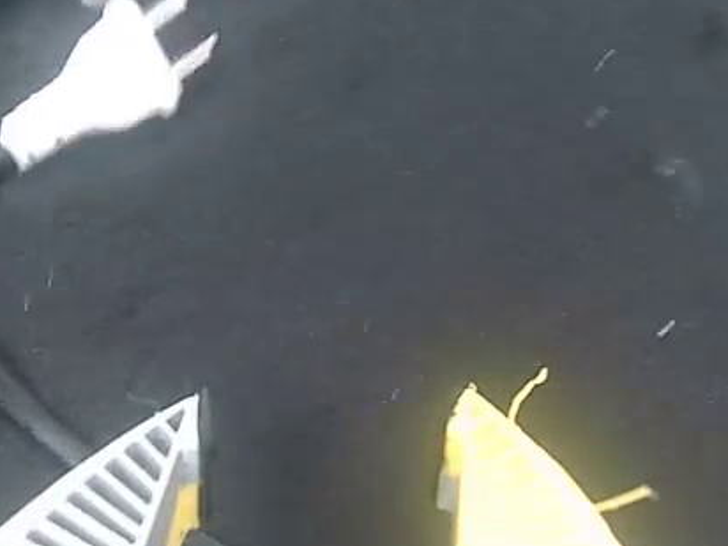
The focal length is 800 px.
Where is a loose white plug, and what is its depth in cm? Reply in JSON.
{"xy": [98, 71], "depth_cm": 17.9}
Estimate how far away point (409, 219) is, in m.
0.21
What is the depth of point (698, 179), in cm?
23.6
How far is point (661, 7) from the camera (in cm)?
25.3
